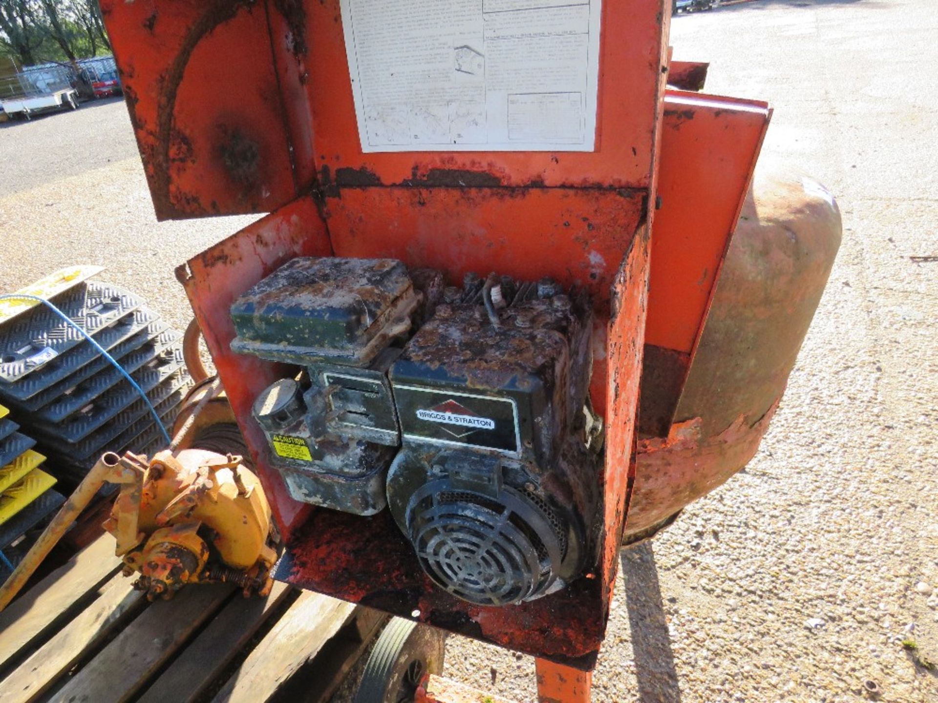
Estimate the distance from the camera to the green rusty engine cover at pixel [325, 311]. about 71.4 cm
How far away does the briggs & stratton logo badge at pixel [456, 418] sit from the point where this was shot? about 67.1 cm
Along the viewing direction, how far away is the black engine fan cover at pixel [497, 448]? about 66.9 cm
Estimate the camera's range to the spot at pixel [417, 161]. about 82.6 cm
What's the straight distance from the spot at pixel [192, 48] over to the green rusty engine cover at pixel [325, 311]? about 33.2 cm
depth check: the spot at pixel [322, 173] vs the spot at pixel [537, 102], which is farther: the spot at pixel [322, 173]
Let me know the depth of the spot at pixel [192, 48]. about 78.2 cm
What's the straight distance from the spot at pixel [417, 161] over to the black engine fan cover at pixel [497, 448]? about 35.2 cm
